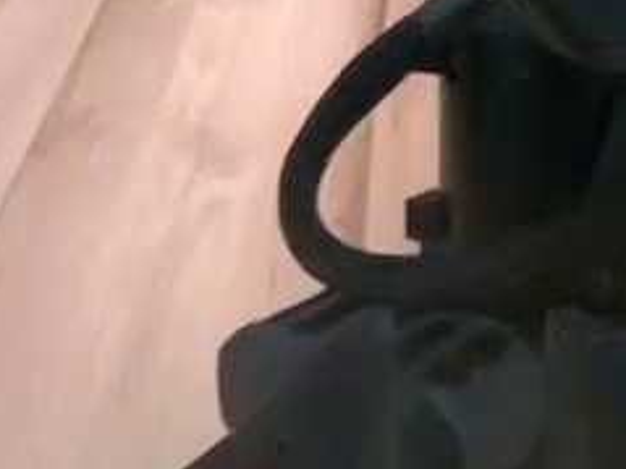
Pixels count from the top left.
The point at (574, 396) and the point at (616, 224): how much farther off is the second one?
[A] 7.4 cm [B] 16.0 cm [C] 3.4 cm [D] 1.6 cm
Answer: A
Figure out whether the point at (226, 134) or the point at (572, 451) is nearer the camera.
[A] the point at (572, 451) [B] the point at (226, 134)
Answer: A
Could you estimate how far the point at (137, 373) is from the camera?
[A] 2.9 cm [B] 6.2 cm [C] 28.6 cm [D] 13.3 cm
Answer: C
Which has more distance from the camera: the point at (129, 467) or the point at (307, 74)?
[A] the point at (129, 467) [B] the point at (307, 74)
Answer: B
Compute the norm of the vector from the point at (129, 467) to the point at (307, 74).
[A] 37.8 cm [B] 19.4 cm [C] 9.9 cm
Answer: B
